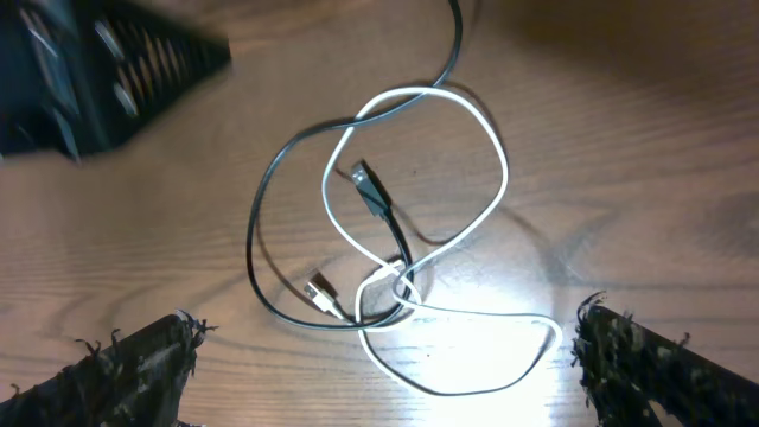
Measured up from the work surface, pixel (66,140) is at 6.7 inches.
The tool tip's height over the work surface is 7.3 inches.
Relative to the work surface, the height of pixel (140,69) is 6.0 inches.
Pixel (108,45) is 6.5 inches above the work surface.
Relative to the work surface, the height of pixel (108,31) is 6.5 inches.
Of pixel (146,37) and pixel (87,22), pixel (146,37) is lower.
